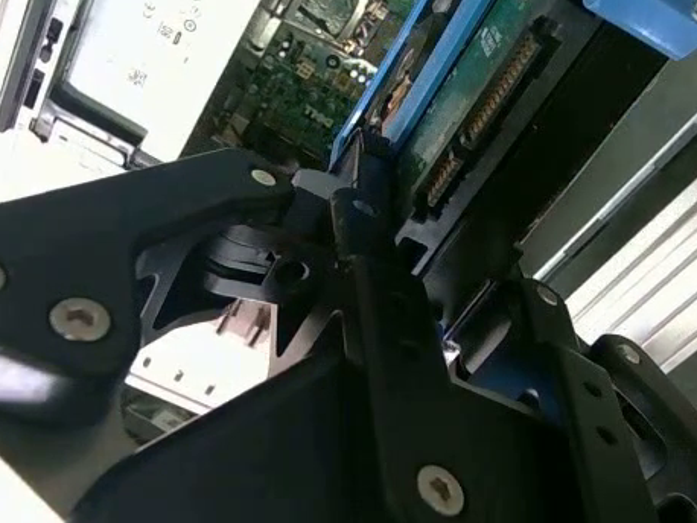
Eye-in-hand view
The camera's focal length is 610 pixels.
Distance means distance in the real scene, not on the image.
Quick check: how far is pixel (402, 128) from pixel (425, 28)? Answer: 4.2 cm.
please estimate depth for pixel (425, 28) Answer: 17.2 cm.
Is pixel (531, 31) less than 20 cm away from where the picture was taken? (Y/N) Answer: Y.
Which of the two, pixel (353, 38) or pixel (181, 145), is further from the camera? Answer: Pixel (353, 38).
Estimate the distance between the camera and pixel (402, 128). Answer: 14.9 cm.
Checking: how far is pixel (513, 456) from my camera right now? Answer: 8.1 cm.
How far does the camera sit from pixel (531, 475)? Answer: 8.0 cm.
